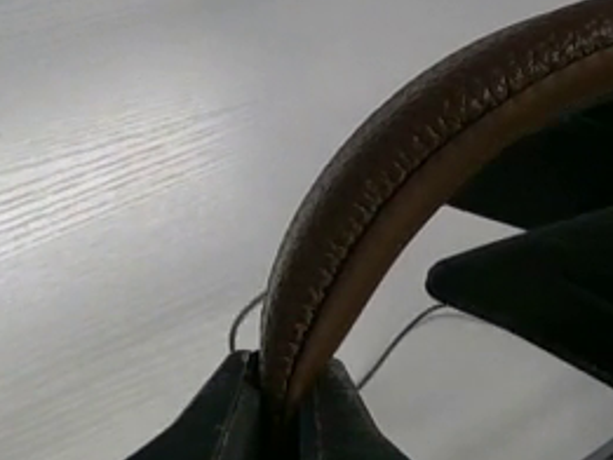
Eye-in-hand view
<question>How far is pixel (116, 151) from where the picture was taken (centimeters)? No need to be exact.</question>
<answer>Approx. 49 centimeters.</answer>
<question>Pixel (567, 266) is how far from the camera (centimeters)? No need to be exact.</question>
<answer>Approx. 29 centimeters.</answer>
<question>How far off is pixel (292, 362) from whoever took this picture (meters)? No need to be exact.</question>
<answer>Approx. 0.12 meters.</answer>
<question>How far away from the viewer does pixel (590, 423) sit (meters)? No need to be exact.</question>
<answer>Approx. 0.56 meters.</answer>
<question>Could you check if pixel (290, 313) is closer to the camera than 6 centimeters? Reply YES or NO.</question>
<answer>NO.</answer>
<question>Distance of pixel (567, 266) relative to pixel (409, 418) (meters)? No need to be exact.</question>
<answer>Approx. 0.25 meters.</answer>
